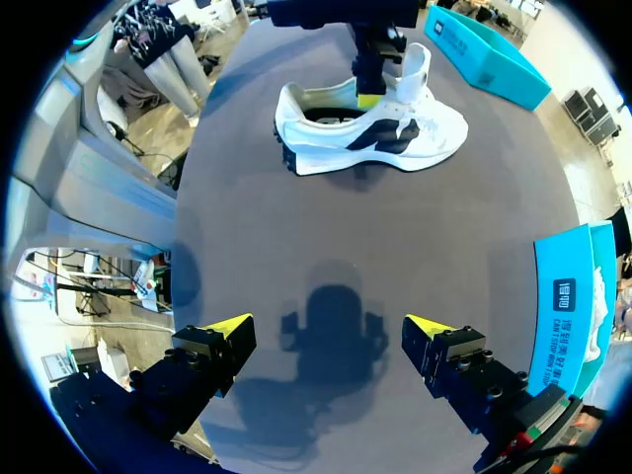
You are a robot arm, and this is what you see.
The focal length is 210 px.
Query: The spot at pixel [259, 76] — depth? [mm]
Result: The spot at pixel [259, 76] sits 336 millimetres from the camera.
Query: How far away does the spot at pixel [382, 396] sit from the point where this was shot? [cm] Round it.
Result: In camera coordinates, the spot at pixel [382, 396] has a depth of 22 centimetres.
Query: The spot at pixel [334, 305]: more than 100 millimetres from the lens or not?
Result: Yes
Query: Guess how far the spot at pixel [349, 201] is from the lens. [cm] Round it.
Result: From the viewpoint of this photo, the spot at pixel [349, 201] is 27 centimetres away.
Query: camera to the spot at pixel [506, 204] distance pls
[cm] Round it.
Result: The spot at pixel [506, 204] appears at a camera distance of 26 centimetres.
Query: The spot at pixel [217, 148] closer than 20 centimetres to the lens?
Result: No
